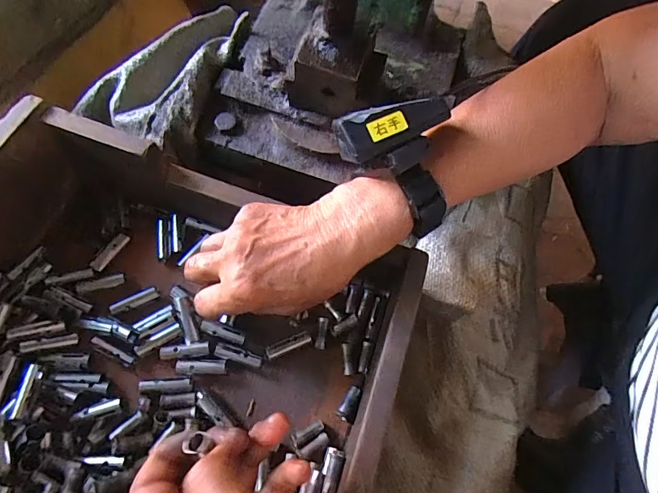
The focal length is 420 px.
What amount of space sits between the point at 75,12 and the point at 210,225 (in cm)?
30.2

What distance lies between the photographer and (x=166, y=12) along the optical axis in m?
0.620

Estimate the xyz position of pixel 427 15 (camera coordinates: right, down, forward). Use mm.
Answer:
(94, -221, 402)

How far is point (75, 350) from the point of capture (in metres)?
0.320

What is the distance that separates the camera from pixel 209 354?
0.328 metres

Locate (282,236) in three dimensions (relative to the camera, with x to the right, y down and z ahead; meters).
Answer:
(-0.031, -0.006, 0.283)

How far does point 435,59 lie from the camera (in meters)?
0.429

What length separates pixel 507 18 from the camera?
1.016m

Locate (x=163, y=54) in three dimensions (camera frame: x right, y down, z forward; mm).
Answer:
(-155, -179, 393)

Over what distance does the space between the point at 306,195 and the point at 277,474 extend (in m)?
0.232

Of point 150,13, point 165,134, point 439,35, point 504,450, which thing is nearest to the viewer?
point 504,450

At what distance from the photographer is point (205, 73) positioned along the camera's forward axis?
1.248 ft

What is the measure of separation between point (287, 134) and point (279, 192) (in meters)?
0.052

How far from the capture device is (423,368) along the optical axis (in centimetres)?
35.0

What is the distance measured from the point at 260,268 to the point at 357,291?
11.3 centimetres

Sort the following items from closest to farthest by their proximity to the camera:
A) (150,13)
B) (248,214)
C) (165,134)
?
(248,214) → (165,134) → (150,13)

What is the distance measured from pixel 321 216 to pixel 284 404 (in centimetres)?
15.2

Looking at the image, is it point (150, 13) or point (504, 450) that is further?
point (150, 13)

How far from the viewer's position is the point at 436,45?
16.77 inches

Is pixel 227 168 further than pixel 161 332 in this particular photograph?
Yes

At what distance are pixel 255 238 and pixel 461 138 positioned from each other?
0.154 m

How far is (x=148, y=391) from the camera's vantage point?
0.313 metres
